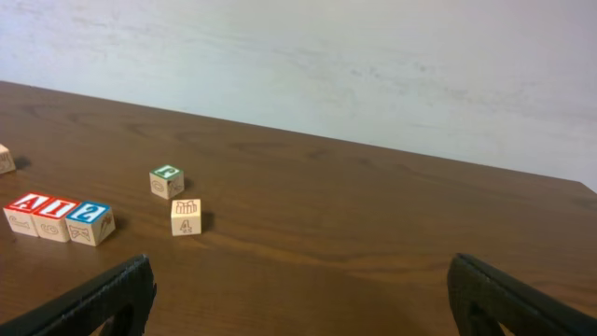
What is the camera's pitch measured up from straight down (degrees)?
About 60°
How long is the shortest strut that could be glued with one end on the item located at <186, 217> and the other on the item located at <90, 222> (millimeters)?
About 57 mm
